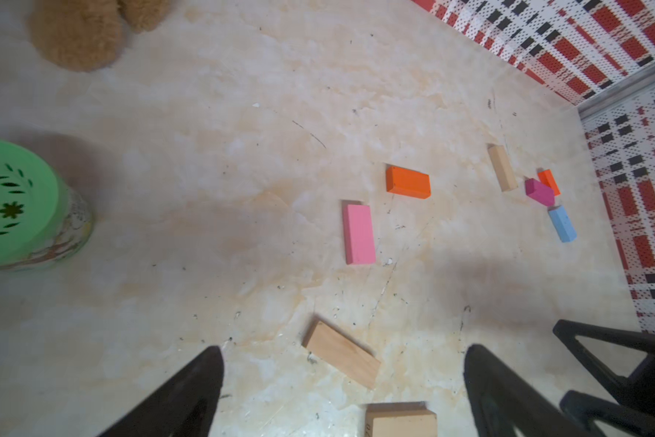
Q1. Quick check: the orange block seen at column 406, row 182 or the pink block seen at column 357, row 214, which is closer to the claw?
A1. The pink block

